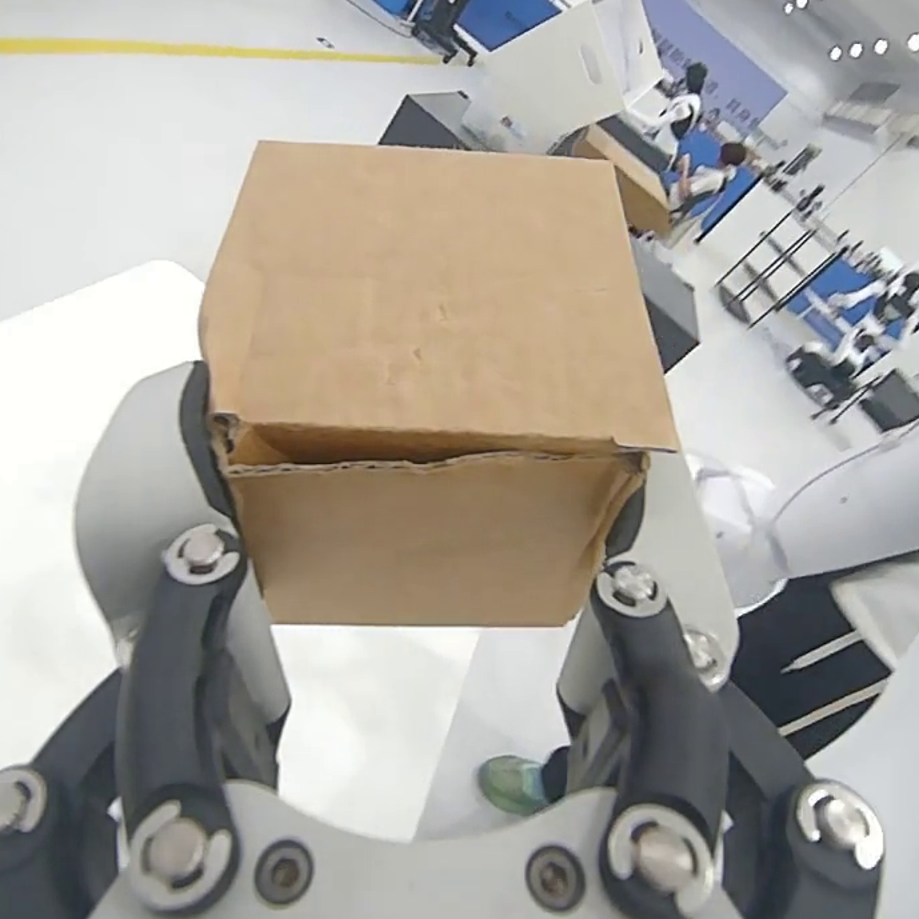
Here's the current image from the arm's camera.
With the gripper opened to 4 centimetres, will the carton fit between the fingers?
no

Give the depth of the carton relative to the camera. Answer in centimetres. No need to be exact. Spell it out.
eleven centimetres

